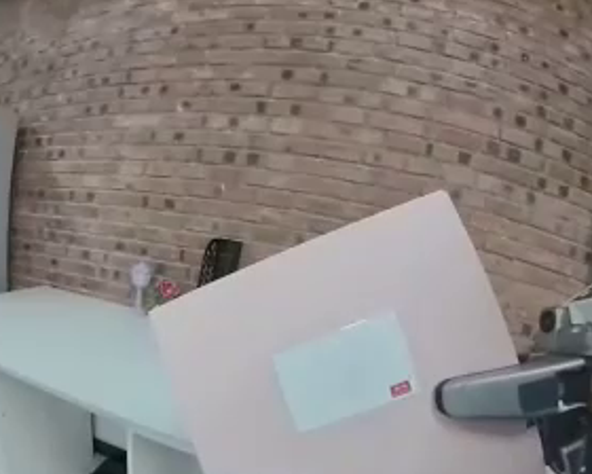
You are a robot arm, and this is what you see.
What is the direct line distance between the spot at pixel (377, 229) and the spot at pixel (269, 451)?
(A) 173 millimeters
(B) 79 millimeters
A
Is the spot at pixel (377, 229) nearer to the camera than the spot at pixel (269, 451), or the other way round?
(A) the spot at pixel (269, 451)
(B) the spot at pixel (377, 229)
A
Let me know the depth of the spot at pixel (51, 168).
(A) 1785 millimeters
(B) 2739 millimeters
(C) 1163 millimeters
C
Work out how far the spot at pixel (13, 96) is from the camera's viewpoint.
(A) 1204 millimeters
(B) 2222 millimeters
A
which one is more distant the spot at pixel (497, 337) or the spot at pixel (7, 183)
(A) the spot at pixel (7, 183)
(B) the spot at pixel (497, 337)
A
